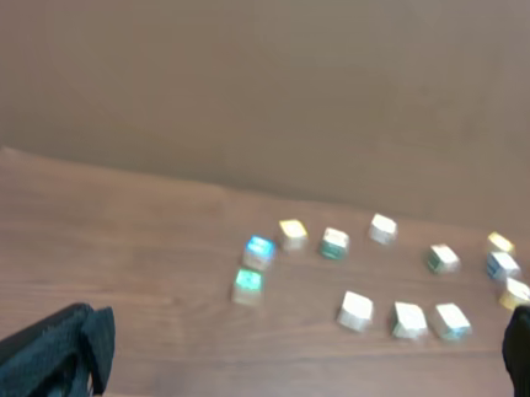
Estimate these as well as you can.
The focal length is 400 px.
In terms of the image's left and right, which way does the blue-picture cube at (258, 252) go to reach the wooden cube at (354, 318)?

right

Which way — right or left — should the gripper move to back off from the green-edged cube at (247, 285)?

right

If the robot picked up the wooden cube at (354, 318), which way would it have to carry it in the image to reach the blue-picture cube at (258, 252), down or up?

up

